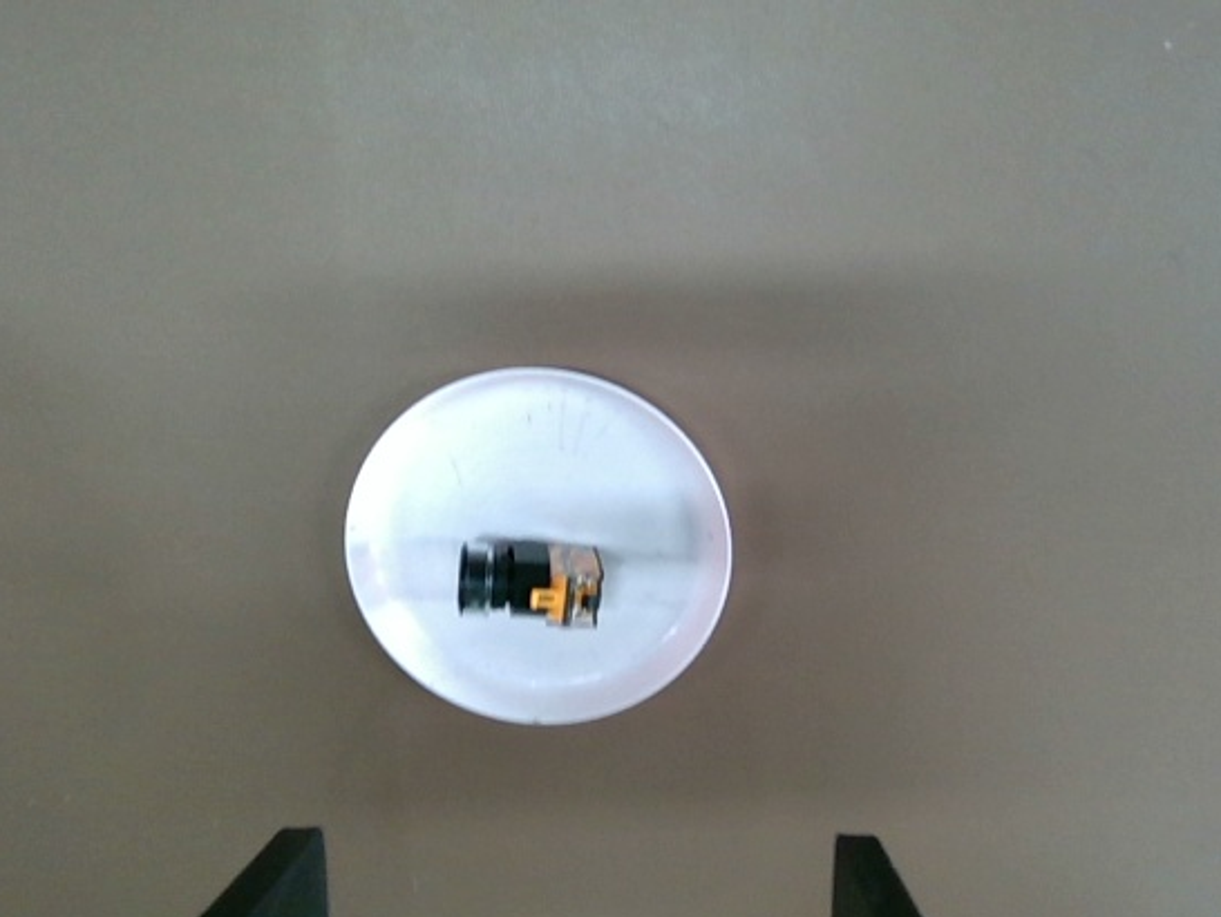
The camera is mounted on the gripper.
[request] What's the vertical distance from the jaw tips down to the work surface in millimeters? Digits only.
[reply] 272
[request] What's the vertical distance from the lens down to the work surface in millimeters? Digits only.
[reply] 401
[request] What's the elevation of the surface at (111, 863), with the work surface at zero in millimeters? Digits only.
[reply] 0
